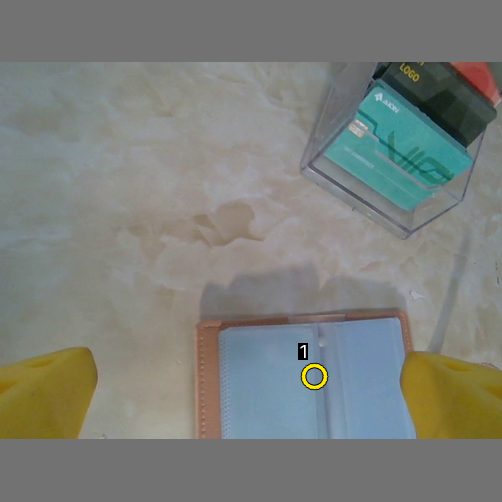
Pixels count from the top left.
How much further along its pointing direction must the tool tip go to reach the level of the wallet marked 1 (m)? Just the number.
0.062
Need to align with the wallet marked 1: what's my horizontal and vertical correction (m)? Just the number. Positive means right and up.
[0.039, -0.072]
